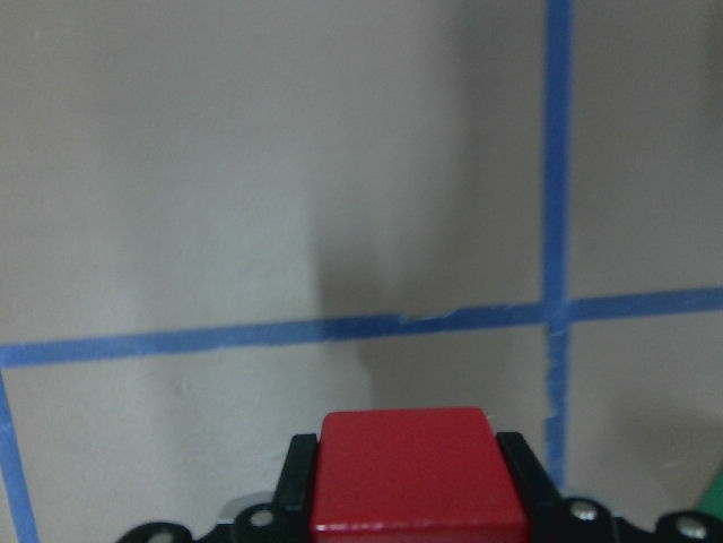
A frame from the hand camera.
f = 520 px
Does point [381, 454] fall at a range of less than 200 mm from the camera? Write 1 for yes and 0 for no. 1
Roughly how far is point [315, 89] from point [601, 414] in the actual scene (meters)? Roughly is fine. Best guess: 0.18 m.
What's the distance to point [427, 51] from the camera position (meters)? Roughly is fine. Approximately 0.19 m.
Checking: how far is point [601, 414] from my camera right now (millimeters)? Point [601, 414] sits about 225 mm away.
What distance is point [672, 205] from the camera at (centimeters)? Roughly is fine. Somewhere near 21 cm.
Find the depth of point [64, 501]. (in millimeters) It's 234 mm away.
